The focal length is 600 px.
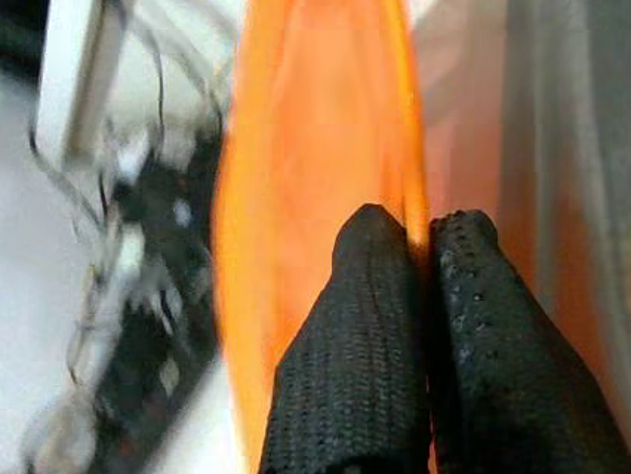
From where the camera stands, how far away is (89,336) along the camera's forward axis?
0.704 m

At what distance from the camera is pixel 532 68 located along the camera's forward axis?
0.196 m

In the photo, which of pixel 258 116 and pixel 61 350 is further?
pixel 61 350

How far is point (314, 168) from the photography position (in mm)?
194

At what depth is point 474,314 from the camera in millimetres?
69

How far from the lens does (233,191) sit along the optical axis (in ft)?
0.859

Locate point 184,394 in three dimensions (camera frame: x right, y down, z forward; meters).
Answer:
(-0.097, 0.118, 0.466)

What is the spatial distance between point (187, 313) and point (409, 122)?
1.386 feet

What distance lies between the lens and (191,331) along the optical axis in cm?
47.5

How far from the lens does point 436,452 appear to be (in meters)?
0.069

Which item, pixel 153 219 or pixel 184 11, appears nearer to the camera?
pixel 184 11

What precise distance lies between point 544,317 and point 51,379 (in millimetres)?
703

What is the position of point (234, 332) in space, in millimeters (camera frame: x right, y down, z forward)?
(-34, 40, 261)

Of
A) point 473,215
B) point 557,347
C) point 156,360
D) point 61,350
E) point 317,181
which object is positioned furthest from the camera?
point 61,350

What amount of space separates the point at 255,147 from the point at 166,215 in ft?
1.239

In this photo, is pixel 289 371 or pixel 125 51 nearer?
pixel 289 371

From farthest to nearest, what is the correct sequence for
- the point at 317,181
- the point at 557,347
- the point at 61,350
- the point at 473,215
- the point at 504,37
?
the point at 61,350, the point at 504,37, the point at 317,181, the point at 473,215, the point at 557,347

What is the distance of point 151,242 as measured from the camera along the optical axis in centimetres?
61.7

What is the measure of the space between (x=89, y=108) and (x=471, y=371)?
687 millimetres

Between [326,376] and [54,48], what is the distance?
1.948 ft

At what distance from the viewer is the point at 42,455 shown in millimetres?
648

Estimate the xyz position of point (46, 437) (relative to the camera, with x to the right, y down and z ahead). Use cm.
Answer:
(-27.8, 20.7, 66.3)
